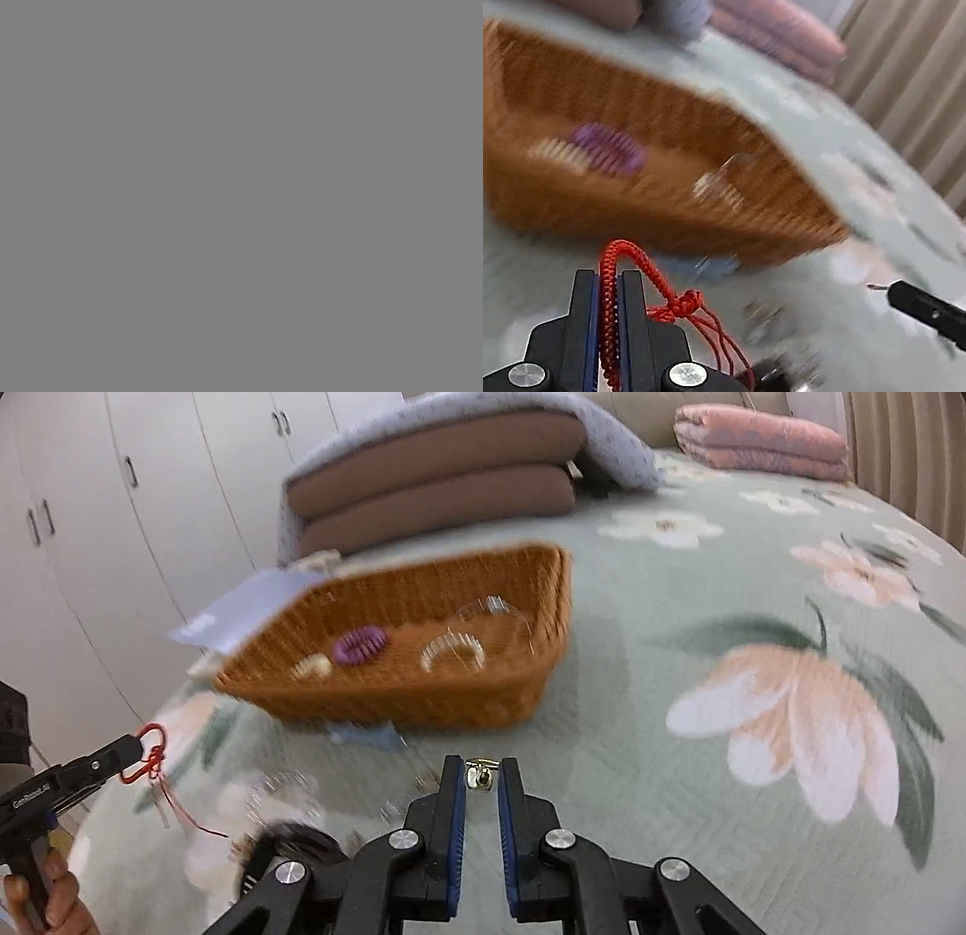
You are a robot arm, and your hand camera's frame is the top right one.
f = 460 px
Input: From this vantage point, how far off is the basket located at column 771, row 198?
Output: The basket located at column 771, row 198 lies at roughly 415 mm from the camera.
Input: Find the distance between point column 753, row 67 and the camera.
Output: Measured from the camera, point column 753, row 67 is 1185 mm away.
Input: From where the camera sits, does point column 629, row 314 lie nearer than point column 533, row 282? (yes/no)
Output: yes
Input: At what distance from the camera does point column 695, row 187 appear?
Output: Point column 695, row 187 sits 360 mm from the camera.
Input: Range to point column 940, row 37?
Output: Point column 940, row 37 is at a depth of 1913 mm.
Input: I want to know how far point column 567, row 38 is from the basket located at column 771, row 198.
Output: The segment joining point column 567, row 38 and the basket located at column 771, row 198 has a length of 359 mm.
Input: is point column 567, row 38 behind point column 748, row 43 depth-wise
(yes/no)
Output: no
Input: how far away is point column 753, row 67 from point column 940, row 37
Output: The distance separating point column 940, row 37 and point column 753, row 67 is roughly 1271 mm.
